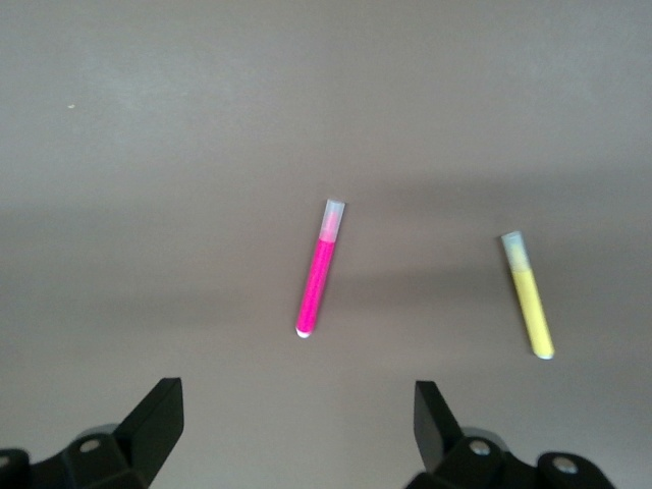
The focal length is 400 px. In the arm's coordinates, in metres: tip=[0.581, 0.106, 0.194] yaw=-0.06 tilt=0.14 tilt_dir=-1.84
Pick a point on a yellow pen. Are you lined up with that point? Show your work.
Yellow pen: at (512, 239)
Going straight down, the gripper lands at: (320, 258)
Offset right in the picture ≈ 0.171 m
Offset up in the picture ≈ 0.014 m
Picture right, in the arm's axes = (cos(yaw), sin(yaw)) = (cos(-0.06), sin(-0.06)) = (0.998, -0.060)
Picture up, in the arm's axes = (-sin(yaw), cos(yaw)) = (0.060, 0.998)
Move = offset right × picture right + offset up × picture up = 0.171 × (0.998, -0.060) + 0.014 × (0.060, 0.998) = (0.171, 0.004) m
New position = tip + move = (0.581, 0.106) + (0.171, 0.004) = (0.752, 0.110) m
Length of the move = √(0.171² + 0.004²) = 0.171 m
Lined up (within 0.02 m)? 0.171 ≥ 0.02, so no
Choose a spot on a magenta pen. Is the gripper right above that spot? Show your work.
Magenta pen: at (324, 249)
Going straight down, the gripper lands at: (320, 258)
Offset right in the picture ≈ 0.004 m
Offset up in the picture ≈ 0.009 m
Picture right, in the arm's axes = (cos(yaw), sin(yaw)) = (cos(-0.06), sin(-0.06)) = (0.998, -0.060)
Picture up, in the arm's axes = (-sin(yaw), cos(yaw)) = (0.060, 0.998)
Move = offset right × picture right + offset up × picture up = 0.004 × (0.998, -0.060) + 0.009 × (0.060, 0.998) = (0.005, 0.009) m
New position = tip + move = (0.581, 0.106) + (0.005, 0.009) = (0.586, 0.115) m
Length of the move = √(0.005² + 0.009²) = 0.010 m
Lined up (within 0.02 m)? 0.010 < 0.02, so yes
